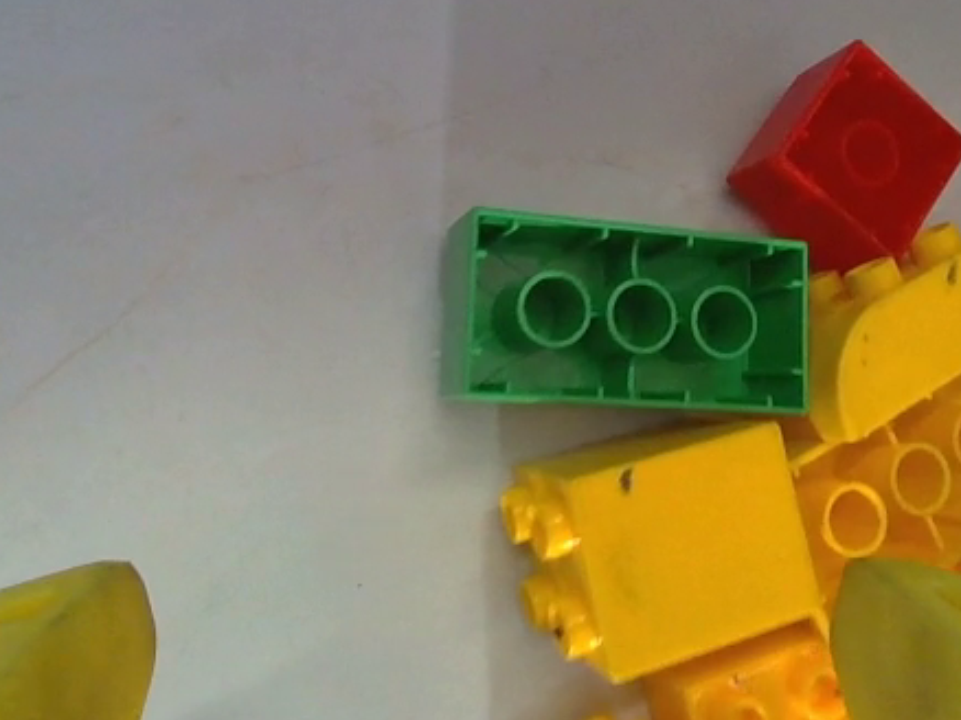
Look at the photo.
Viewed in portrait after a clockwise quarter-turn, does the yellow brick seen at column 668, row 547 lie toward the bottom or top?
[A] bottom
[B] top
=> A
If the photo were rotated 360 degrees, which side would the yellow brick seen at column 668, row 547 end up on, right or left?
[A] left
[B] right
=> B
